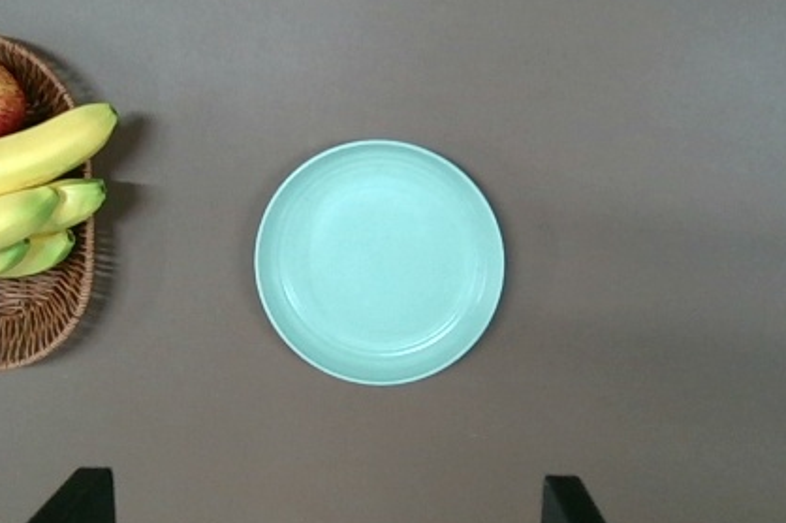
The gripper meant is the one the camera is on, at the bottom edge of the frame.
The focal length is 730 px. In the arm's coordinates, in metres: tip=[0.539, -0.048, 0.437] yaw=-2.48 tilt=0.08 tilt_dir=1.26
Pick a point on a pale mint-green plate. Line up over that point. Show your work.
Pale mint-green plate: at (378, 241)
Going straight down, the gripper lands at: (397, 244)
Gap right in the image ≈ -0.015 m
Gap up in the image ≈ 0.002 m
Image right, in the arm's axes = (cos(yaw), sin(yaw)) = (cos(-2.48), sin(-2.48)) = (-0.789, -0.614)
Image up, in the arm's axes = (-sin(yaw), cos(yaw)) = (0.614, -0.789)
Move = gap right × image right + gap up × image up = -0.015 × (-0.789, -0.614) + 0.002 × (0.614, -0.789) = (0.013, 0.008) m
Target = tip + move = (0.539, -0.048) + (0.013, 0.008) = (0.552, -0.040) m
Length of the move = √(0.013² + 0.008²) = 0.015 m
Lined up to begin with (within 0.02 m)? 0.015 < 0.02, so yes
